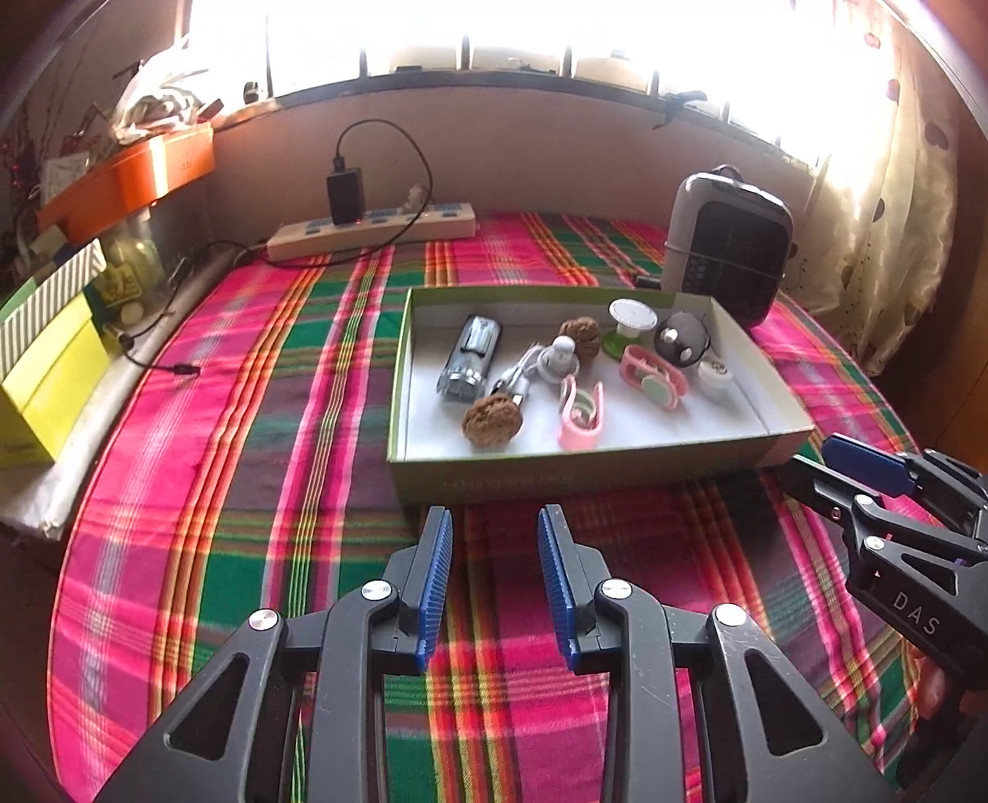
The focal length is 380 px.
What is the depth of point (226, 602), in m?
0.13
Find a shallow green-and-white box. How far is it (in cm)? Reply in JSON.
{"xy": [756, 425], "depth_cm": 21.6}
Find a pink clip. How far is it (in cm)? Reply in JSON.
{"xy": [581, 411], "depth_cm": 20.1}
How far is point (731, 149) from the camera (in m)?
0.41
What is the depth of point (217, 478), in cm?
17.3
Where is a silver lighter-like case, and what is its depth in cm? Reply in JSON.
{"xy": [468, 366], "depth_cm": 20.7}
